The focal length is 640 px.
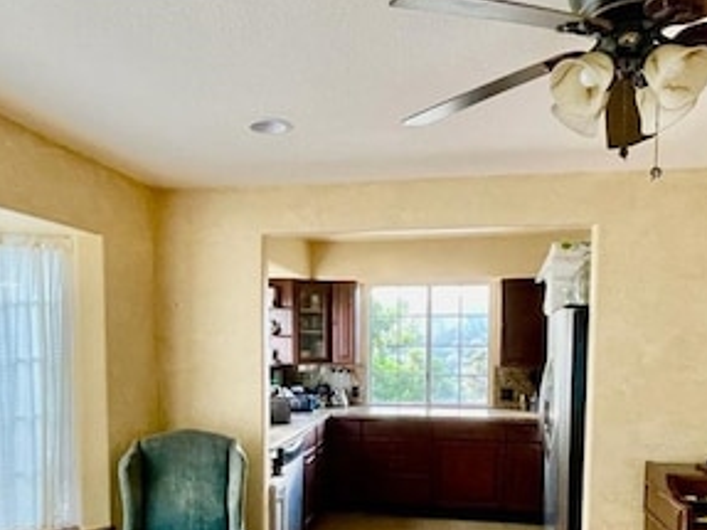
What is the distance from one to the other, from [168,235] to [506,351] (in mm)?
3066

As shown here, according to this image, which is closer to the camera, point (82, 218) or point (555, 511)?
point (82, 218)

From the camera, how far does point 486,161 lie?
3184 millimetres

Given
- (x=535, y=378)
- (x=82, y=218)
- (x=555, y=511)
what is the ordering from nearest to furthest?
(x=82, y=218), (x=555, y=511), (x=535, y=378)

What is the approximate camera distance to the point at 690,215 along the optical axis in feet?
10.7

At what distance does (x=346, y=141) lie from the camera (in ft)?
9.45

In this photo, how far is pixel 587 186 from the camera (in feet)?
11.0

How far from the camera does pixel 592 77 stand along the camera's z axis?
57.6 inches

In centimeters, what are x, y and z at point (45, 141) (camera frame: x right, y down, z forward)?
(-130, -48, 283)

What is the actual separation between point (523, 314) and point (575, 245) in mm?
1554

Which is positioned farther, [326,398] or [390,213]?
[326,398]

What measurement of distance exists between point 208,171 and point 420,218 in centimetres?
112

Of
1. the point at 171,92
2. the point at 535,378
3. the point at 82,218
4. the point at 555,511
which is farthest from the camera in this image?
the point at 535,378

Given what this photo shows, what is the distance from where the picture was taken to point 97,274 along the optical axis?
3182mm

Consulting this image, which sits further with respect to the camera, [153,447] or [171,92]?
[153,447]

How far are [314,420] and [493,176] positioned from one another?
2574 millimetres

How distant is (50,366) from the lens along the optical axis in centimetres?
300

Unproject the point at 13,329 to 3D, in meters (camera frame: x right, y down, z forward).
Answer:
(-1.55, 0.32, 2.91)

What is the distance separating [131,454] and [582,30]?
259cm

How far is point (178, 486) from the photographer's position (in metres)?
3.05

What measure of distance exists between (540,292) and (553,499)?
6.70 ft

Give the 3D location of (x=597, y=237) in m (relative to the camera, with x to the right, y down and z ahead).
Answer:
(1.24, -0.10, 3.33)

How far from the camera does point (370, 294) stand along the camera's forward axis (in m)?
6.08
